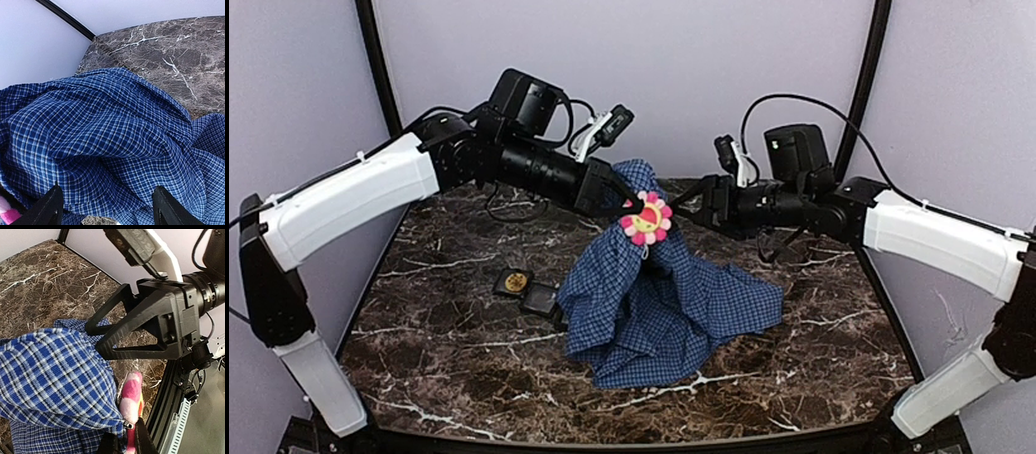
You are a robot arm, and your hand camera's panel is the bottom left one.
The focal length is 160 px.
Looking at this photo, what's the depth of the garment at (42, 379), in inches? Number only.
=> 3.8
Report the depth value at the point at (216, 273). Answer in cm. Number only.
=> 14.5
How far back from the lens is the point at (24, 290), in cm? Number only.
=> 43.0
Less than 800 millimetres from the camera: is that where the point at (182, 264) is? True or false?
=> true
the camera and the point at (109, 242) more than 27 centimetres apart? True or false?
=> true
